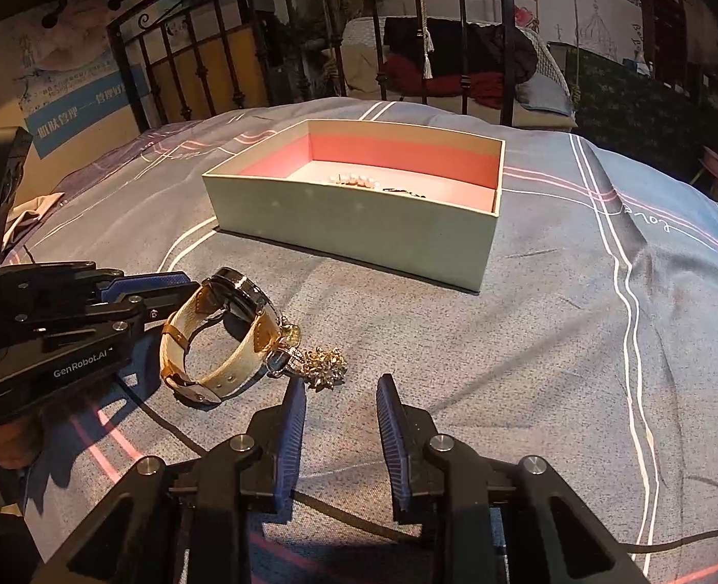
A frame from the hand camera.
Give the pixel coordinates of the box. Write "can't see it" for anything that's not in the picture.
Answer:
355,227
